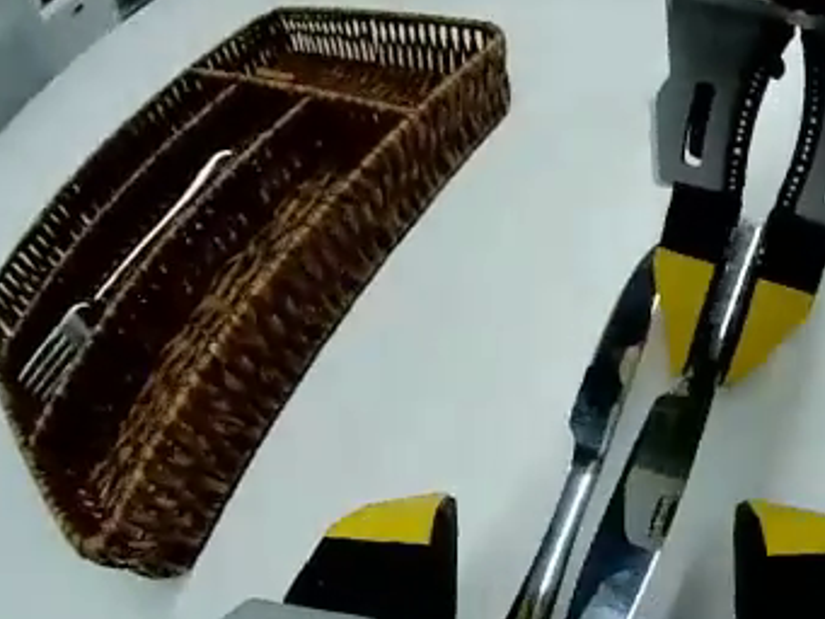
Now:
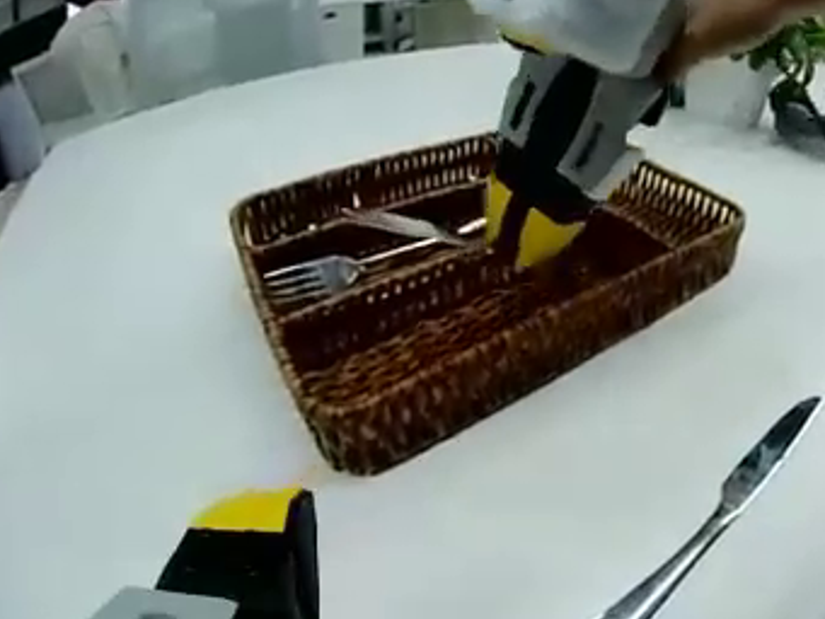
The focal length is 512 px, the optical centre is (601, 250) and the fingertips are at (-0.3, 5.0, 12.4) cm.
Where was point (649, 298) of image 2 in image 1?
[399, 191]
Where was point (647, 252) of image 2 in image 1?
[377, 132]
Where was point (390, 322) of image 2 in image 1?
[140, 368]
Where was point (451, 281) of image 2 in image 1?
[180, 274]
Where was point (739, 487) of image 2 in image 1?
[593, 418]
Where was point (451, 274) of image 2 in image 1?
[175, 263]
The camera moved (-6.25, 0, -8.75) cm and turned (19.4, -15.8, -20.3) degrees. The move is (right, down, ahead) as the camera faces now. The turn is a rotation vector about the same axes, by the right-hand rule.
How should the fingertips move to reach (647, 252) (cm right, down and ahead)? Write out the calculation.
Same point in image 1: (377, 132)
Lens distortion: too large to triangulate
Estimated depth ≈ 37.0 cm
Right of the camera = (x - centre x) * depth / focal length = (647 - 601) * 37.0 / 512 = 3.3 cm
Down from the camera = (y - centre y) * depth / focal length = (252 - 250) * 37.0 / 512 = 0.1 cm
From the fingertips = (right, down, depth) - fingertips = (3.3, 0.1, 37.0) - (-0.3, 5.0, 12.4) = (3.6, -4.9, 24.6) cm
Would closing now pinch that exact spot? no
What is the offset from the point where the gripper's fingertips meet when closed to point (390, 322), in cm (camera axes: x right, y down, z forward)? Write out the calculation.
Same point in image 1: (140, 368)
Lens distortion: too large to triangulate
Estimated depth ≈ 29.4 cm
Right of the camera ≈ -13.0 cm
Down from the camera ≈ 4.5 cm
From the fingertips = (right, down, depth) - fingertips = (-13.0, 4.5, 29.4) - (-0.3, 5.0, 12.4) = (-12.7, -0.5, 17.0) cm
Would closing now pinch that exact spot? no
